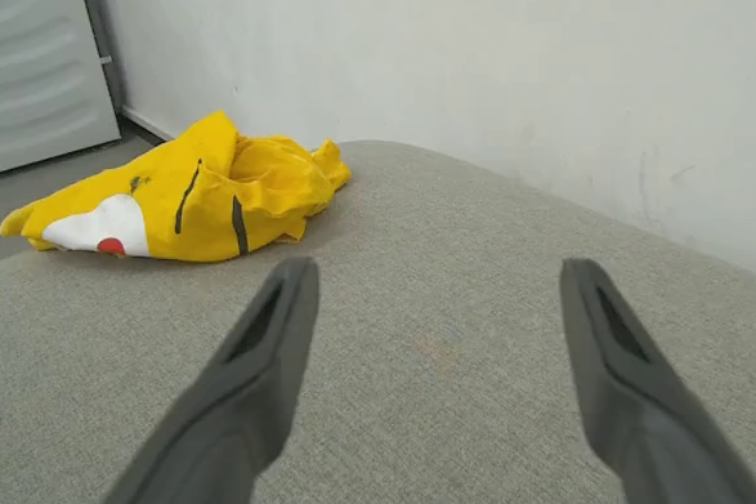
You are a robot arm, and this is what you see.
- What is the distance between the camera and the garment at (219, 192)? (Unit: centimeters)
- 40.3 centimeters.
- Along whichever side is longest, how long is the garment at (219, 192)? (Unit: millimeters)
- It comes to about 235 millimeters.
